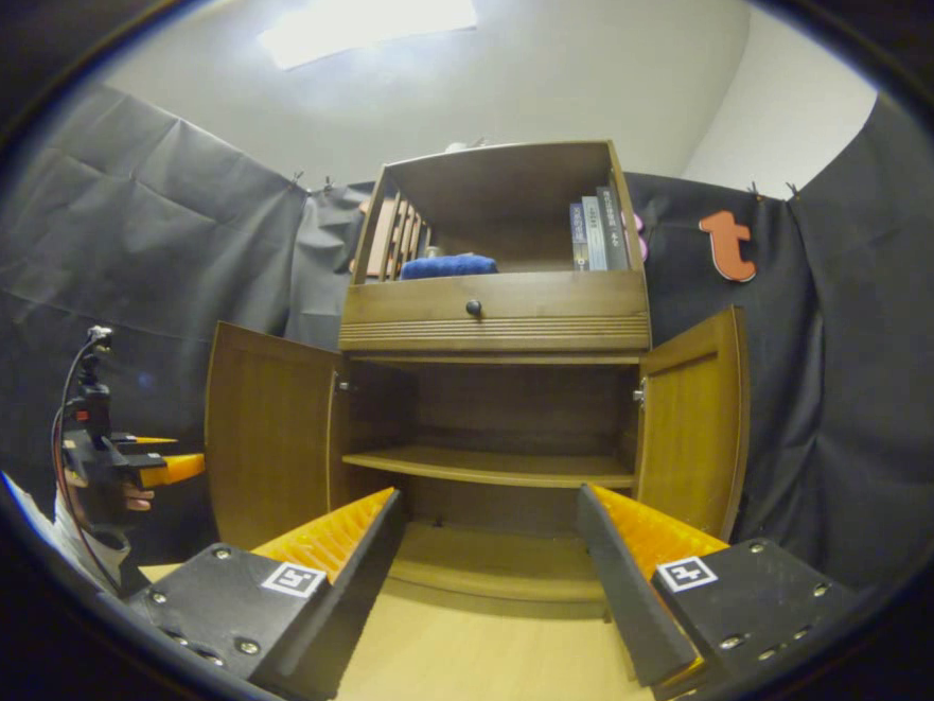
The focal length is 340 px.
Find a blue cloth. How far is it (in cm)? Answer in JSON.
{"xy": [446, 266], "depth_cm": 62.2}
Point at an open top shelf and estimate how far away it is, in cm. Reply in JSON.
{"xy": [496, 190], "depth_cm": 88.2}
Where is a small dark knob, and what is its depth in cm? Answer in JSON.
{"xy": [474, 308], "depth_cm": 54.9}
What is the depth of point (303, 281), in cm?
96.6
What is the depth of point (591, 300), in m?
0.525
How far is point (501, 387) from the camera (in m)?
0.902
